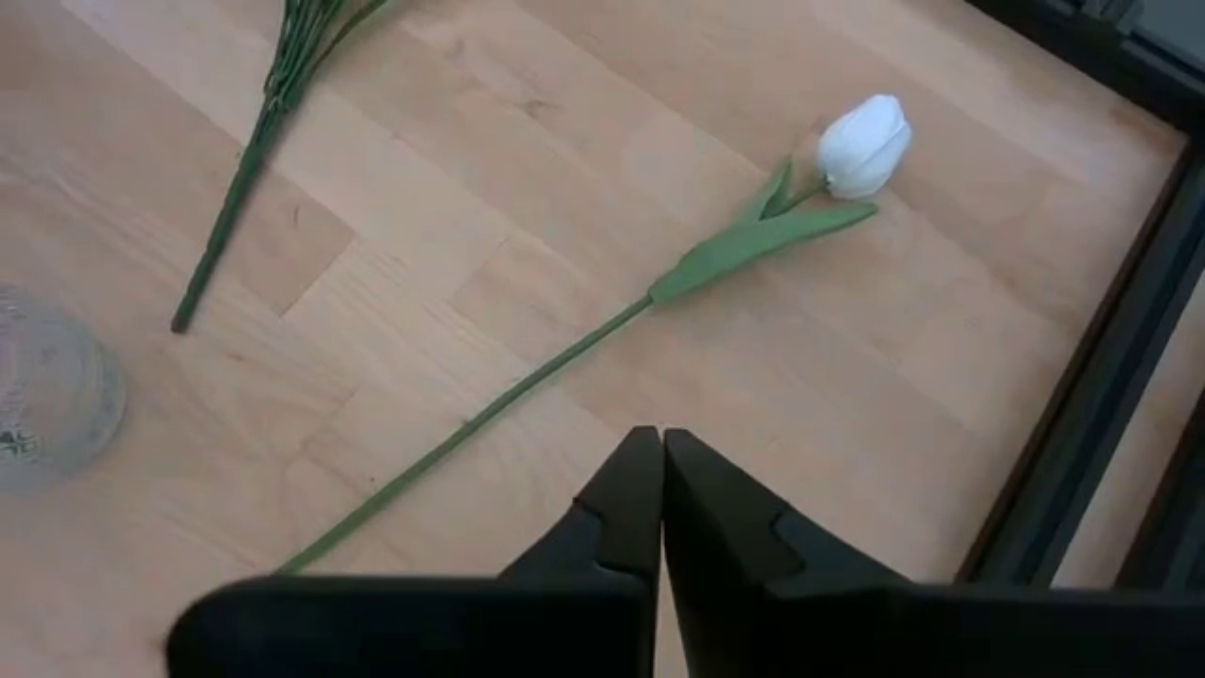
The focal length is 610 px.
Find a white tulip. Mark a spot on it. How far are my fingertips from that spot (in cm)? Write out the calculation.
Where the fingertips would meet: pixel (663, 445), depth ≈ 10.9 cm
White tulip: pixel (868, 138), depth ≈ 25.9 cm
Ahead = object depth - fingertip depth = 25.9 - 10.9 = 15.0 cm
Right of the fingertips ≈ 10.3 cm
Down from the fingertips ≈ -10.6 cm
Total distance = √(ahead² + right² + down²) = √(15.0² + 10.3² + (-10.6)²) = 21.1 cm
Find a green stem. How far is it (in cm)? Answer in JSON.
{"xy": [373, 505], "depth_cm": 23.4}
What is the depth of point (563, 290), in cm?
26.4
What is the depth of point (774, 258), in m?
0.274
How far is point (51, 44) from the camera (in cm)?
28.2
